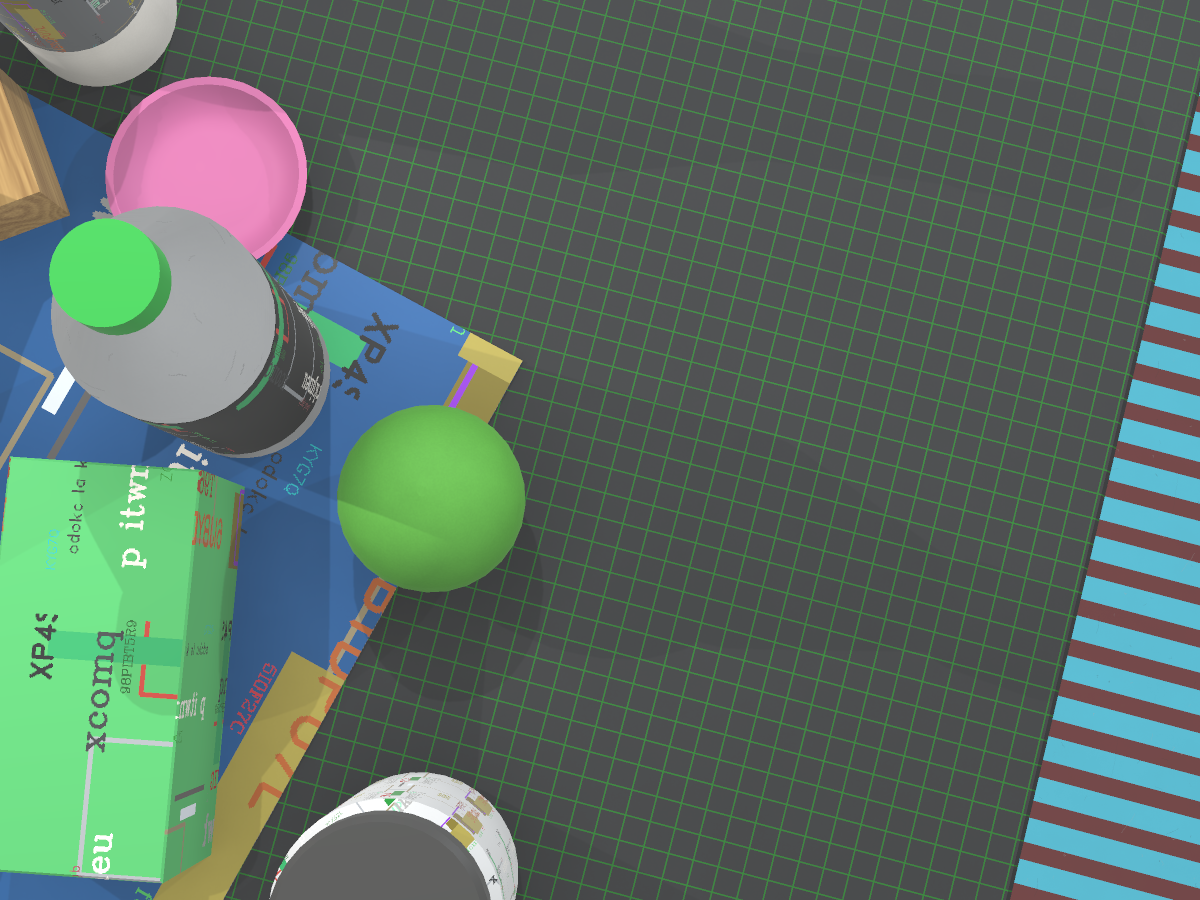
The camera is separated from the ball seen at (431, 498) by 577 millimeters.
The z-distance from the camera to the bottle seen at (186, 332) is 493 millimeters.
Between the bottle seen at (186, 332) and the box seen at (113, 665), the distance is 134 millimeters.
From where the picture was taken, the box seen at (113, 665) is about 566 millimeters away.
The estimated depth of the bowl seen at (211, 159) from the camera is 653 millimeters.
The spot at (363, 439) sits 598 millimeters from the camera.
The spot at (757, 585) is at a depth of 642 millimeters.
